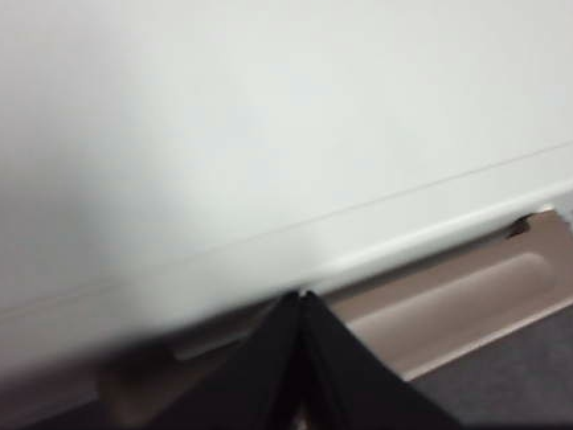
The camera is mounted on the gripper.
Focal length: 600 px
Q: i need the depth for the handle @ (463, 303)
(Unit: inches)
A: Around 6.1 in.
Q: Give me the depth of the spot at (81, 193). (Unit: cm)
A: Around 13.1 cm.
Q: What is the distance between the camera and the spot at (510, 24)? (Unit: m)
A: Around 0.197 m.
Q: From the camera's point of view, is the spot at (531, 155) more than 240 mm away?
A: No.
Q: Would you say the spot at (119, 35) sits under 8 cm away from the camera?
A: No.
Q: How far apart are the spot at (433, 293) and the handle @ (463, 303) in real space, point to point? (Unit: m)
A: Around 0.008 m.
